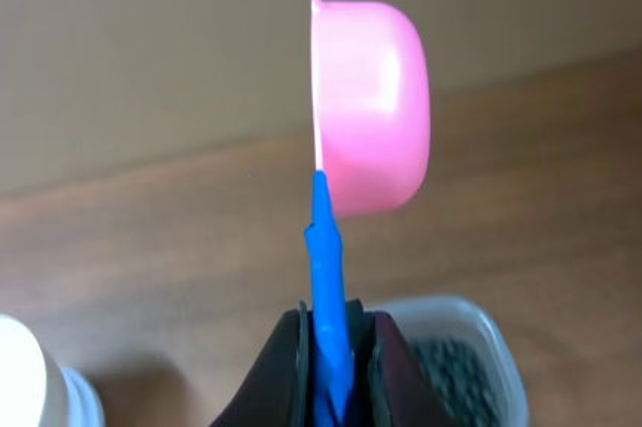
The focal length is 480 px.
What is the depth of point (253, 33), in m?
0.515
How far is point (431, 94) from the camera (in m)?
0.612
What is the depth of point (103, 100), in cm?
54.9
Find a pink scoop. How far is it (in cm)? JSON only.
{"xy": [370, 75], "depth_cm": 12.7}
